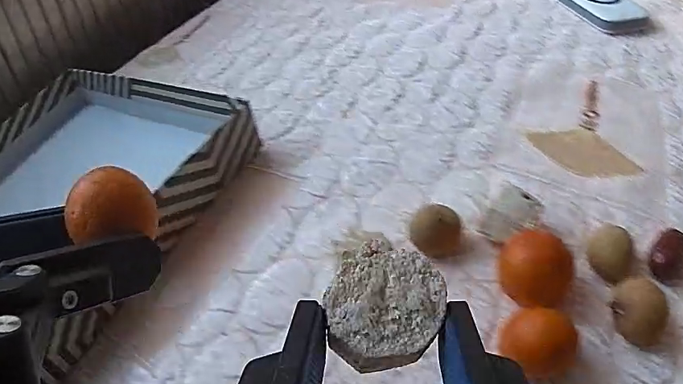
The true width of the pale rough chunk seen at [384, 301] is three centimetres.
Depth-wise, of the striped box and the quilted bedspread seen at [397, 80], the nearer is the striped box.
